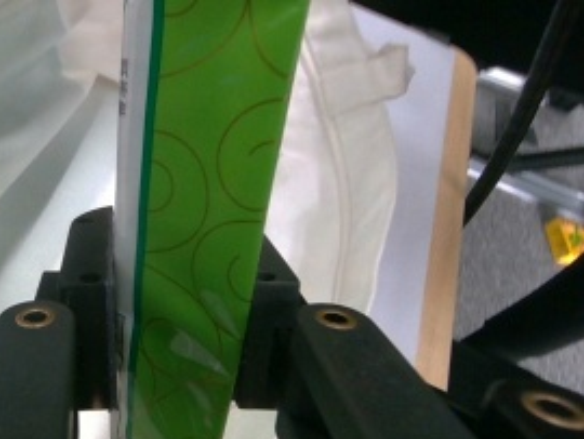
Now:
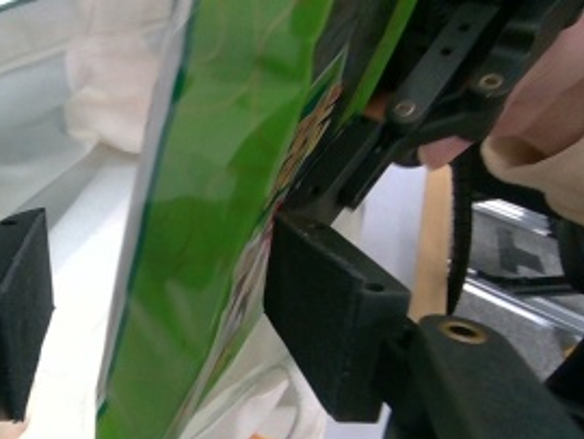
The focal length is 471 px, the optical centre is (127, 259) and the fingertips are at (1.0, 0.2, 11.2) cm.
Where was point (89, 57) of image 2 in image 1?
out of view
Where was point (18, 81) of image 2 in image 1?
[4, 31]
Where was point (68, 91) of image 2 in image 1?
[60, 29]
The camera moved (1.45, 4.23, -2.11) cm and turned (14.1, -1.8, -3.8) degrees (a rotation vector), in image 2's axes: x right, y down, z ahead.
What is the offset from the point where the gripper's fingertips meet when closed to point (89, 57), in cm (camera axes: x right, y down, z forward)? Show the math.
In image 1: out of view, so can't triangulate
Depth by eye ≈ 26.6 cm
Right of the camera = (x - centre x) * depth / focal length = (89 - 127) * 26.6 / 471 = -2.1 cm
Down from the camera = (y - centre y) * depth / focal length = (57 - 259) * 26.6 / 471 = -11.4 cm
From the fingertips = (right, down, depth) - fingertips = (-2.1, -11.4, 26.6) - (1.0, 0.2, 11.2) = (-3.1, -11.6, 15.4) cm
Between the fingers? no
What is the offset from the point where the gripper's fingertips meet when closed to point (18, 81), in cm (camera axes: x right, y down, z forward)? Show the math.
In image 1: (4, 31)
Lens distortion: small
Without the rotation = (4, 31) rotated by (-14.1, 1.8, 3.8) degrees = (39, 156)
Disparity in y = 156 - 81 = 75 px
Pixels from centre = 156 - 259 = -103 px
Depth = (focal length * move down - pixels from centre * move ahead) / disparity = (471 * 4.23 - (-103) * (-2.11)) / 75 = (1992.33 - 217.33) / 75 = 1775 / 75 = 23.7 cm
Right of the camera = (x - centre x) * depth / focal length = (18 - 127) * 23.7 / 471 = -5.5 cm
Down from the camera = (y - centre y) * depth / focal length = (81 - 259) * 23.7 / 471 = -9.0 cm
From the fingertips = (right, down, depth) - fingertips = (-5.5, -9.0, 23.7) - (1.0, 0.2, 11.2) = (-6.5, -9.2, 12.5) cm
Between the fingers? no
